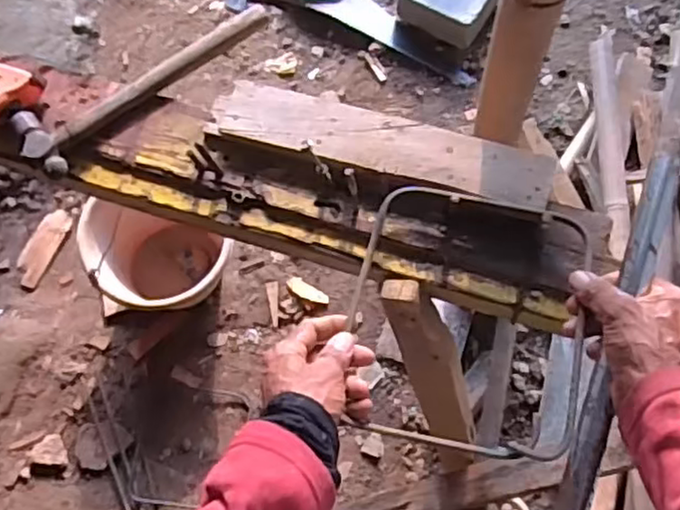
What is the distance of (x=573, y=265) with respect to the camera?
0.598m

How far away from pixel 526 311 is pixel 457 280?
0.070 meters

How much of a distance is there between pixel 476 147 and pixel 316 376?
0.269m

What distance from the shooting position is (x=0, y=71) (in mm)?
709

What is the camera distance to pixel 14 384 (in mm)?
1495

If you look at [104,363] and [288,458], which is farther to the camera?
[104,363]

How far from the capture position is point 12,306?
5.201ft

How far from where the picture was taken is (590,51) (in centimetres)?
160.2

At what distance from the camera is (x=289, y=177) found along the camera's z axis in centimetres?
65.5

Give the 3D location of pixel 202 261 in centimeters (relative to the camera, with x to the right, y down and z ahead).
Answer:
(-31.3, 1.6, 156.8)

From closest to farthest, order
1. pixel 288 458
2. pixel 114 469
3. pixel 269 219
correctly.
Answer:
pixel 288 458, pixel 269 219, pixel 114 469

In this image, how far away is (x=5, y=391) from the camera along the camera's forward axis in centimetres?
148.9

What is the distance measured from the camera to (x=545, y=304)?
1.967 ft

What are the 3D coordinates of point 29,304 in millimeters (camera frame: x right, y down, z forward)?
(-704, 113, 1594)

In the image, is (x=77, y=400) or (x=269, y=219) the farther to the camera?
(x=77, y=400)

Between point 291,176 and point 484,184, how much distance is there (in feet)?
0.606

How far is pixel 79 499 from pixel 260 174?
106.3 centimetres

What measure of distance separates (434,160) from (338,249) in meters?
0.124

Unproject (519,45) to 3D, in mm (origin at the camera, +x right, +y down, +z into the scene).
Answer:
(176, -204, 645)

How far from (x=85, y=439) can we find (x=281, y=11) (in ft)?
3.848

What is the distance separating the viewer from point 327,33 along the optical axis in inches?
71.28

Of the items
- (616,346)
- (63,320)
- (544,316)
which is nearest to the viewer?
(616,346)

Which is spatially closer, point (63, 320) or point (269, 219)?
point (269, 219)
